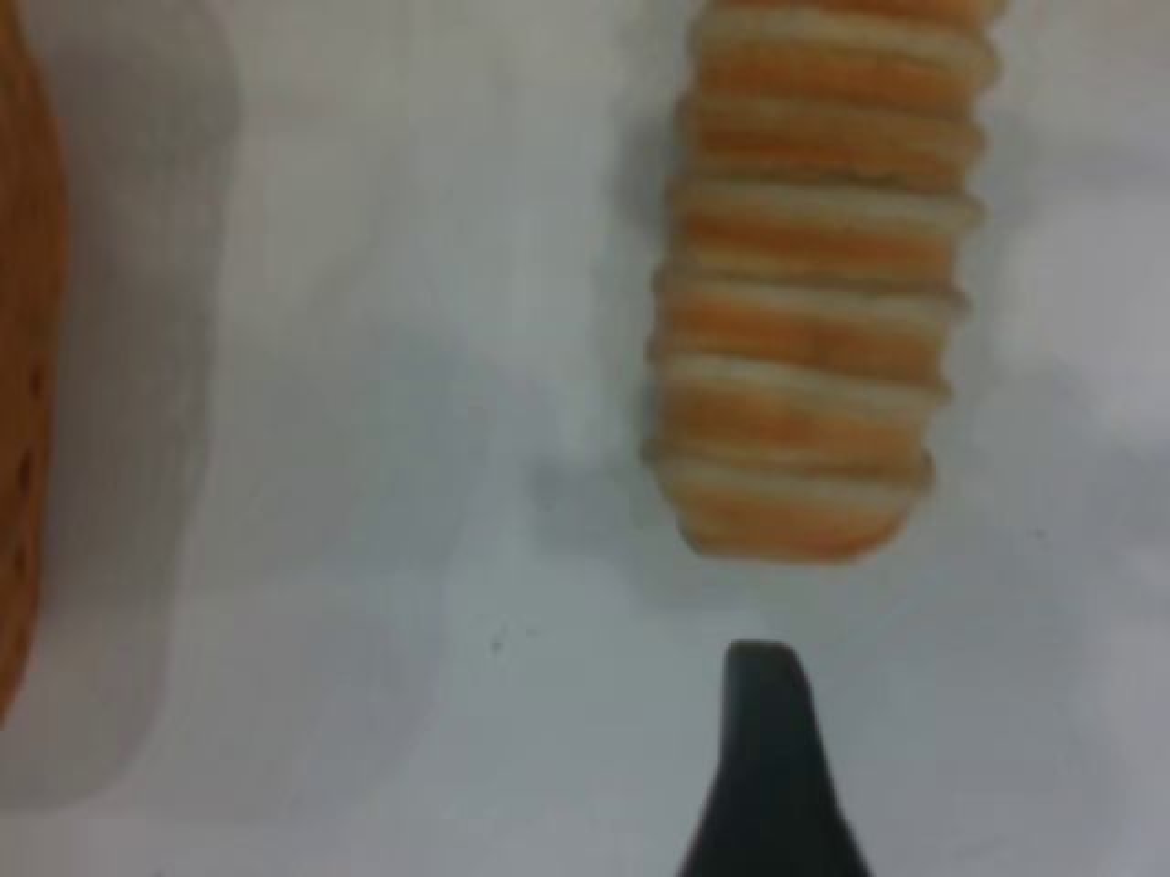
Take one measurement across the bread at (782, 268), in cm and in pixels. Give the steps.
Actual size ~ 5.6 cm
Opposite edges: (667, 256), (954, 288)
Size in the image = sqrt((954 - 667)**2 + (288 - 256)**2) = 289 px
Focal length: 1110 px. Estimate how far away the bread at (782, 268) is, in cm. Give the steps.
Distance = focal length * actual size / size in the image = 1110 * 5.6 / 289 = 21.5 cm
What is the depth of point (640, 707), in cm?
26.7
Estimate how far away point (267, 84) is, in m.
0.248
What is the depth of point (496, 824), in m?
0.272
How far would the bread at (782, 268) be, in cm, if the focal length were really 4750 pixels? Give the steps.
Distance = focal length * actual size / size in the image = 4750 * 5.6 / 289 = 92.0 cm
